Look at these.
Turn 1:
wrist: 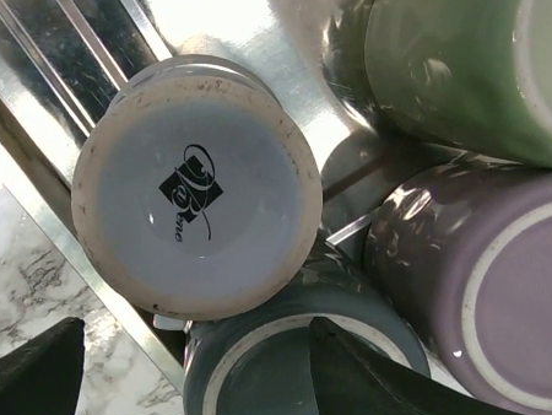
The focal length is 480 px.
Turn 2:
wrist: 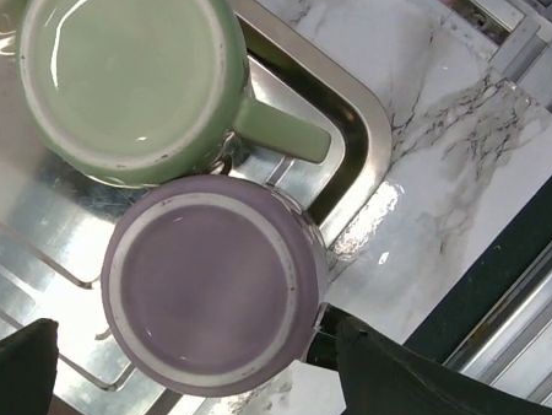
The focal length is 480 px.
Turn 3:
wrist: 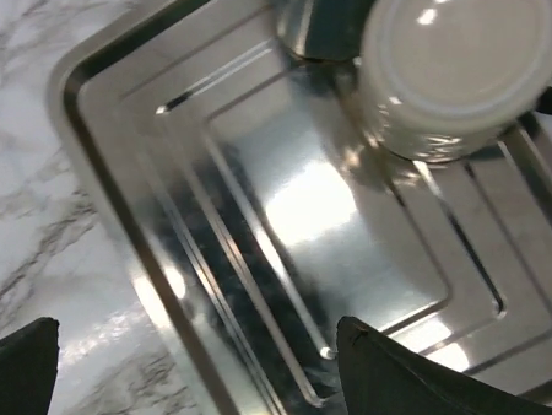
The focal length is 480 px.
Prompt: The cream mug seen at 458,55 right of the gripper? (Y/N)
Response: Y

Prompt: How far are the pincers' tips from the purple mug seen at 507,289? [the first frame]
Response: approximately 3.8 in

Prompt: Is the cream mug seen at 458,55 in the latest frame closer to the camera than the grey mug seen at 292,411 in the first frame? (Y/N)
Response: N

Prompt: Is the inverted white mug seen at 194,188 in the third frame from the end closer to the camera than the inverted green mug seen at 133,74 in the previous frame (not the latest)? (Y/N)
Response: Y

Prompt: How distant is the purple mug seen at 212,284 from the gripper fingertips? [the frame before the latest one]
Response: approximately 1.1 in

